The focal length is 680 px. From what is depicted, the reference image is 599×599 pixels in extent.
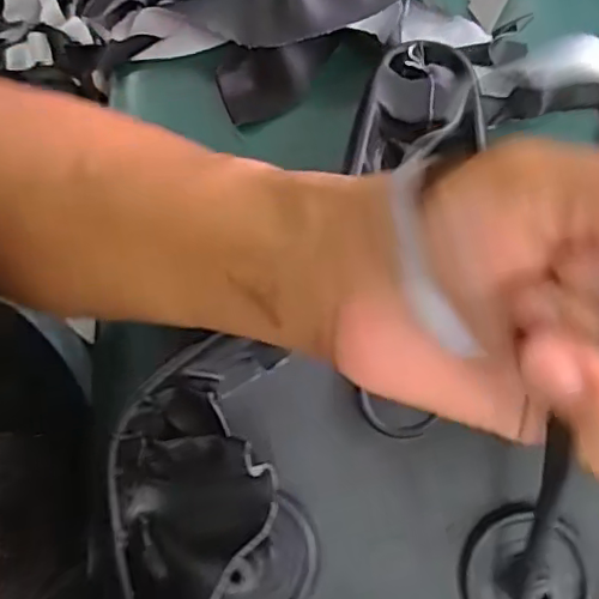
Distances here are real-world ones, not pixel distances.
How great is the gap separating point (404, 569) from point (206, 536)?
0.225ft

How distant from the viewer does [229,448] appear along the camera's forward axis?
0.751ft

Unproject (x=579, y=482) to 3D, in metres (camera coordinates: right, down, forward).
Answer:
(0.092, 0.058, 0.221)

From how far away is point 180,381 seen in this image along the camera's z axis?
0.789 ft

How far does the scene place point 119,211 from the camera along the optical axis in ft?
0.729

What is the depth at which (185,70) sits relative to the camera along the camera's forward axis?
0.327m

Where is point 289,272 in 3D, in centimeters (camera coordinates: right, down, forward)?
(-0.1, -0.9, 19.0)

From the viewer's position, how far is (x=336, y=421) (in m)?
0.245

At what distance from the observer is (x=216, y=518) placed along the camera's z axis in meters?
0.235

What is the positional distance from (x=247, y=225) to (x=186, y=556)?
101 millimetres

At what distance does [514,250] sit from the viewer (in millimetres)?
147

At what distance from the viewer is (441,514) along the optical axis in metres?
0.245

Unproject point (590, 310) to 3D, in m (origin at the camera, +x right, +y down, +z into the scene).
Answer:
(0.062, 0.002, 0.139)

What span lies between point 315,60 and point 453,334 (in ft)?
0.659

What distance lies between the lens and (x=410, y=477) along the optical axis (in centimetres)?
24.5
